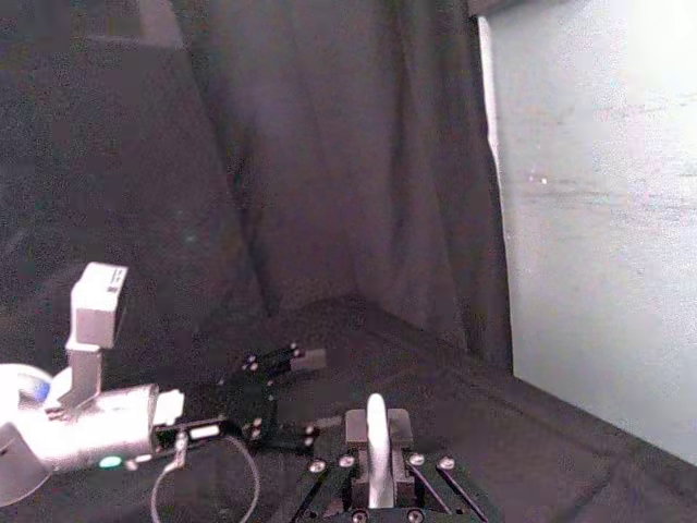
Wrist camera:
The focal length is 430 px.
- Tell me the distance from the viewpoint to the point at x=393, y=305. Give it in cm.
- Close to 91.4 cm.
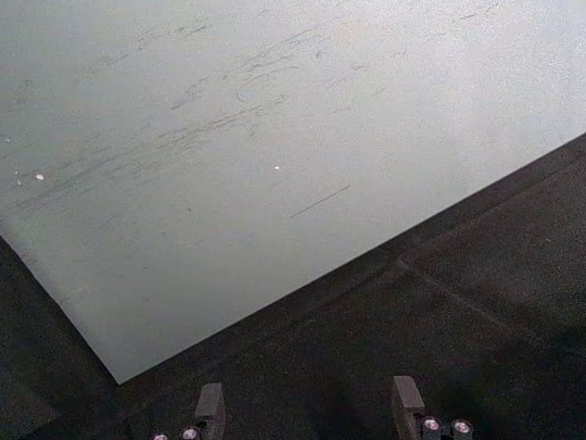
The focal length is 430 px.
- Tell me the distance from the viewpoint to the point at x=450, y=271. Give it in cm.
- Close to 38.3 cm.
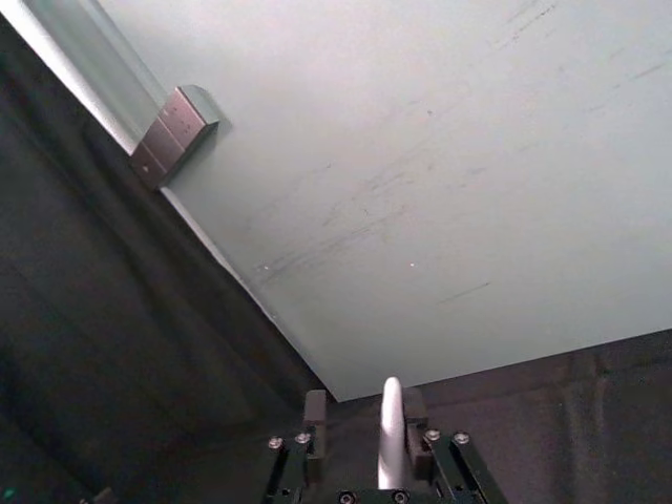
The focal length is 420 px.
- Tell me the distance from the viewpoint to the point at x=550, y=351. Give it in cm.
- Close to 72.7 cm.
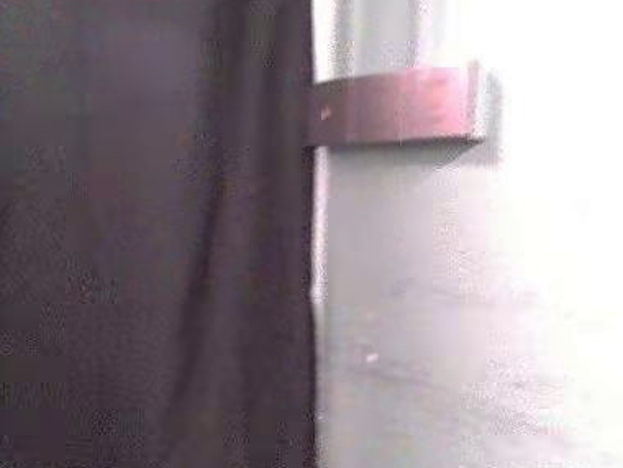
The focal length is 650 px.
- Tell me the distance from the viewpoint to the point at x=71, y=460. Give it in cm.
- Close to 87.4 cm.
